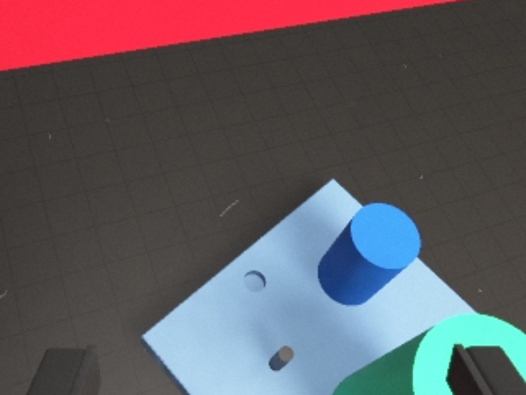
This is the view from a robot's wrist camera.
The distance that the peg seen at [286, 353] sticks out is 1.6 centimeters.
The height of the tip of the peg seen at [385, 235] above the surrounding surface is 4.0 centimeters.
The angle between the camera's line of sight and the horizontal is 58 deg.
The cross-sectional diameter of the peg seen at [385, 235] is 2.5 centimeters.
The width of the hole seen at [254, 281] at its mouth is 0.9 centimeters.
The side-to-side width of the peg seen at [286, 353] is 0.5 centimeters.
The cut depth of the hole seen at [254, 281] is 0.4 centimeters.
